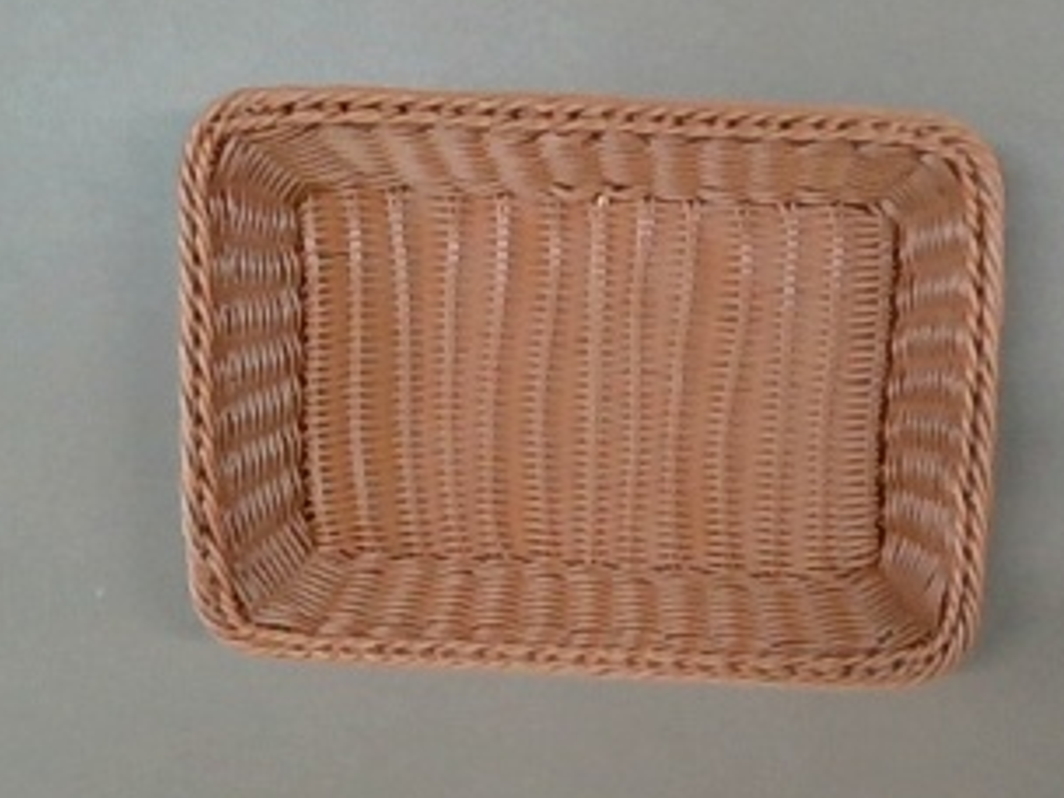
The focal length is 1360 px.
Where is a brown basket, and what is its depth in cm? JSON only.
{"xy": [579, 386], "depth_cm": 63.3}
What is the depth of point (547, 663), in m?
0.592
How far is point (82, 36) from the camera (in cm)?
61.9
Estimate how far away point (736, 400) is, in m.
0.633
